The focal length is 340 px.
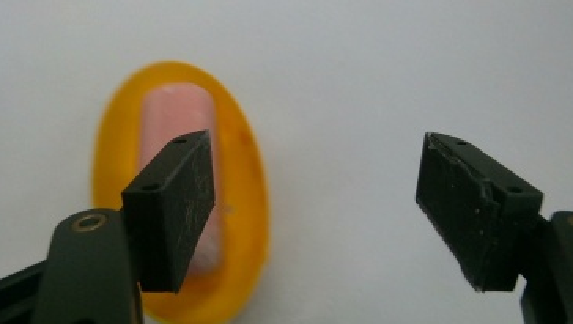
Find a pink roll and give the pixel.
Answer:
[173,117]

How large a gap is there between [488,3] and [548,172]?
0.17 m

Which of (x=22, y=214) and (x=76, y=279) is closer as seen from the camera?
(x=76, y=279)

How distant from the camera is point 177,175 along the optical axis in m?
0.08

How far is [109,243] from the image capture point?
0.226 ft

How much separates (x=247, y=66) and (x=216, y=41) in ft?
0.11

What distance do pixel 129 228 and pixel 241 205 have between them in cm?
10.3

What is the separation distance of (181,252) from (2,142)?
19.0 centimetres

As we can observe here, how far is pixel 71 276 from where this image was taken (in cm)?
6.1

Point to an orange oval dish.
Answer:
[246,211]

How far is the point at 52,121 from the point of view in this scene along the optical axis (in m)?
0.21

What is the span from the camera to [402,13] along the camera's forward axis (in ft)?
0.97

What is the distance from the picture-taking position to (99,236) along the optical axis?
0.07m

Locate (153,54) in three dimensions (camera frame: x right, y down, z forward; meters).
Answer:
(-0.095, -0.077, 0.247)

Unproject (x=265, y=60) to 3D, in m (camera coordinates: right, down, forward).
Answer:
(-0.016, -0.076, 0.256)

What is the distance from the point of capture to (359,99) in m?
0.25

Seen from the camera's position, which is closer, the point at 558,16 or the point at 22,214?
the point at 22,214

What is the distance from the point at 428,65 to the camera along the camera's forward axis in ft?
0.89
